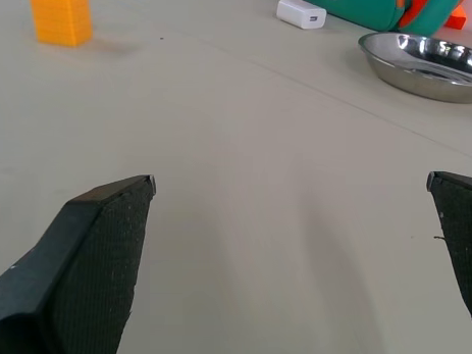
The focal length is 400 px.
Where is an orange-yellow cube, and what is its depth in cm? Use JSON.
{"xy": [61, 14], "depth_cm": 31.5}
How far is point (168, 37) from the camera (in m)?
0.39
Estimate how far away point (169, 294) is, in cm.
13.6
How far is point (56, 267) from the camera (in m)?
0.06
